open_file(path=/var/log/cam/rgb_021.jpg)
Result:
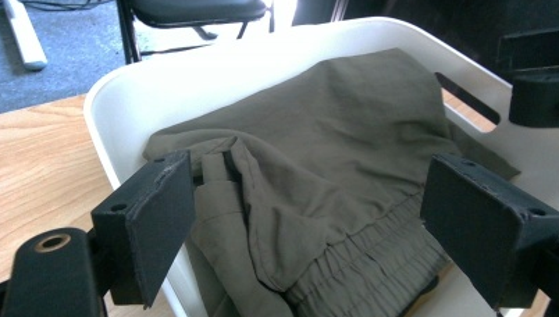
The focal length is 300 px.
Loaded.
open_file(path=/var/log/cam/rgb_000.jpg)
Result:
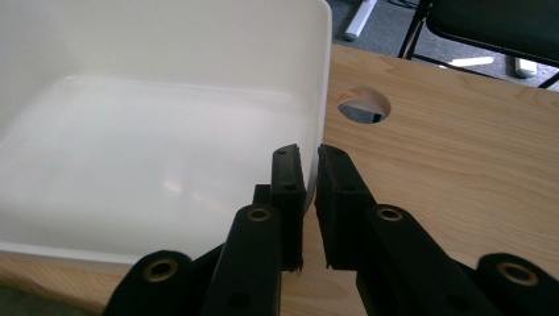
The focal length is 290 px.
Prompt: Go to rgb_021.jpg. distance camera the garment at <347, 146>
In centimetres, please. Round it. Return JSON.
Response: {"estimate_cm": 26}

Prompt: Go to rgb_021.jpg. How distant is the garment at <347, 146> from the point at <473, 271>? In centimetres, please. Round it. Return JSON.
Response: {"estimate_cm": 19}

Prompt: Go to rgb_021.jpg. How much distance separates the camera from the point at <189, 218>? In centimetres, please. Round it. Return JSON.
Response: {"estimate_cm": 9}

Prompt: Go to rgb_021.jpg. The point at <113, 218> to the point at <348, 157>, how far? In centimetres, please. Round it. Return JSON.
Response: {"estimate_cm": 21}

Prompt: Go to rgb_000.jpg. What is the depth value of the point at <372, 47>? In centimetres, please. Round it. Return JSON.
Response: {"estimate_cm": 137}

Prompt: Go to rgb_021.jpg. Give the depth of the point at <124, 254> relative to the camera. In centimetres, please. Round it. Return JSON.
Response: {"estimate_cm": 7}

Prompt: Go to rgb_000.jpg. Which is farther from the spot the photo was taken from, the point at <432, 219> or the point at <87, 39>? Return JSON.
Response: {"estimate": "point at <87, 39>"}

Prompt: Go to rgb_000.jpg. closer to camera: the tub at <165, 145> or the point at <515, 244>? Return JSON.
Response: {"estimate": "point at <515, 244>"}

